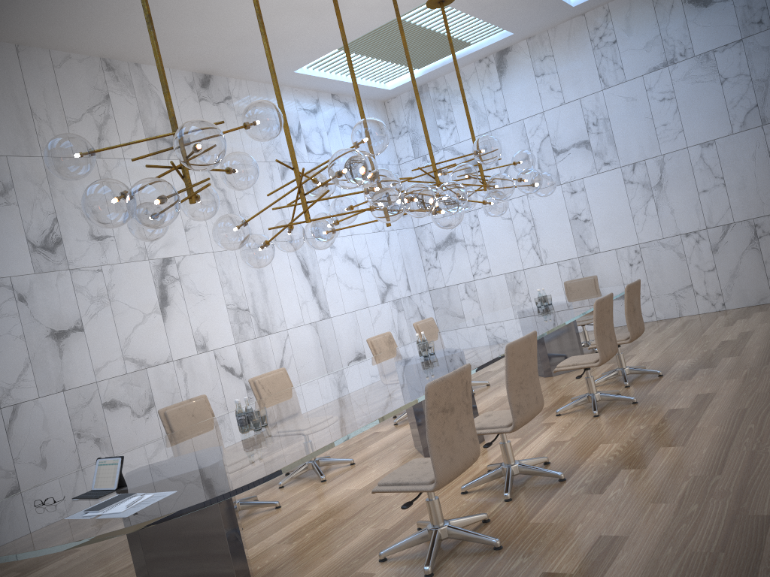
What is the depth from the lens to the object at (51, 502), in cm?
351.0
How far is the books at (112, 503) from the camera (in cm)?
313.7
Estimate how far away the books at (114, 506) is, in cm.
307.3
